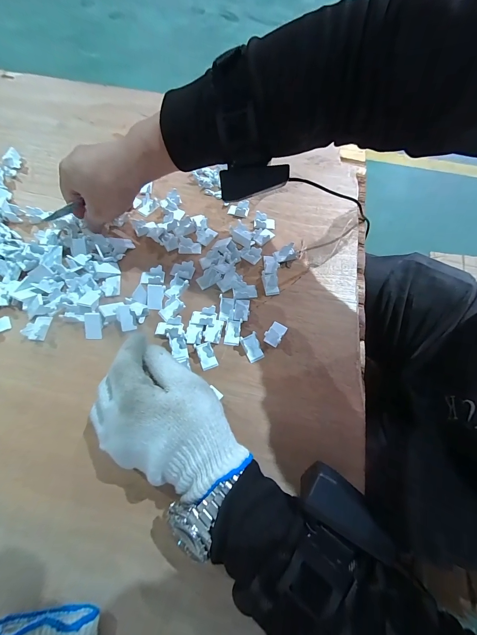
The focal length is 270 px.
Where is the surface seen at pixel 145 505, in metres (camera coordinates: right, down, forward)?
(-0.084, 0.169, 0.244)

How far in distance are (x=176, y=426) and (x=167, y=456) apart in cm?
2.3

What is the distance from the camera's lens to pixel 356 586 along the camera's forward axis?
0.17 meters

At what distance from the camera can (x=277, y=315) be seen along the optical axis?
332 mm

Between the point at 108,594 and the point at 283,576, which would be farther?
the point at 108,594

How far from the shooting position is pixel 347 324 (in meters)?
0.33

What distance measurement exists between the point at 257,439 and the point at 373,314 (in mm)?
284

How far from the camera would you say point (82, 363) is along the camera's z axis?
0.30m

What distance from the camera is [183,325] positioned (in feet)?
1.04

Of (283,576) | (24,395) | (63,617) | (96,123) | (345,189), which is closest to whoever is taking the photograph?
(283,576)

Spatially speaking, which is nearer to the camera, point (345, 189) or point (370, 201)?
point (345, 189)

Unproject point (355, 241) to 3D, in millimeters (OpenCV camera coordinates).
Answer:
(168, -109, 389)

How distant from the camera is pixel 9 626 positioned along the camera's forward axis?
20.3 centimetres

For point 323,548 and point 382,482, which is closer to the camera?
point 323,548

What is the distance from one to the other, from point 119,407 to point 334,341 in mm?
237

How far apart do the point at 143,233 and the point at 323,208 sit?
0.883ft

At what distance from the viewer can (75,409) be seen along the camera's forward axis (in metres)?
0.28

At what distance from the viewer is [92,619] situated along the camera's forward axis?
0.20 meters

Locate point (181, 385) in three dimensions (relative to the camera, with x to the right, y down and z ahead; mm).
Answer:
(-47, 57, 226)

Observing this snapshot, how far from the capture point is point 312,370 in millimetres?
305

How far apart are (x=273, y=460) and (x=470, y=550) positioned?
267mm

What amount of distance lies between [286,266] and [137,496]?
303 mm

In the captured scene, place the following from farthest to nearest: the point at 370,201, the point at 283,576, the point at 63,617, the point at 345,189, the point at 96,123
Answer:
the point at 370,201
the point at 96,123
the point at 345,189
the point at 63,617
the point at 283,576
